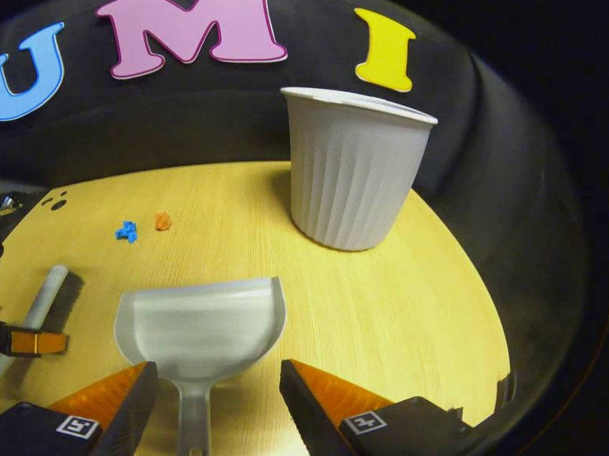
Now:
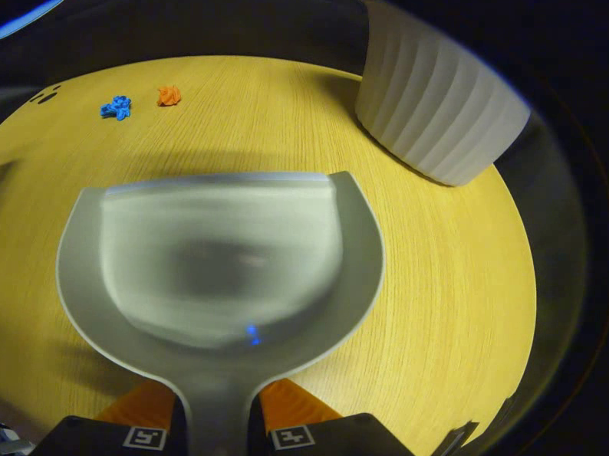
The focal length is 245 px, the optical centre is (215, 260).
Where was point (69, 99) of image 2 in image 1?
[81, 211]
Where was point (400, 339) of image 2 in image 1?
[332, 360]
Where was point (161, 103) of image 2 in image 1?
[158, 228]
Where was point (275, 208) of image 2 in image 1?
[238, 300]
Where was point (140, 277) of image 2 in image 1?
[167, 346]
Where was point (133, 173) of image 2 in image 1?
[151, 285]
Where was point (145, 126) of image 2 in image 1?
[150, 250]
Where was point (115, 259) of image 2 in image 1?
[150, 338]
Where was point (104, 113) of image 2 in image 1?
[118, 236]
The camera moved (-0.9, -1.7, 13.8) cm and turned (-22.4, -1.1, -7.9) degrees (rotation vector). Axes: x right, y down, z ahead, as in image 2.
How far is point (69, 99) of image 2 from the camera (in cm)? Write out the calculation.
In image 1: (81, 211)
Lens distortion: too large to triangulate
Depth by eye ~ 30.8 cm
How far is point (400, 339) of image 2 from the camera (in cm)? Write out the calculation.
In image 1: (332, 360)
Lens distortion: too large to triangulate
Depth by eye ~ 13.2 cm
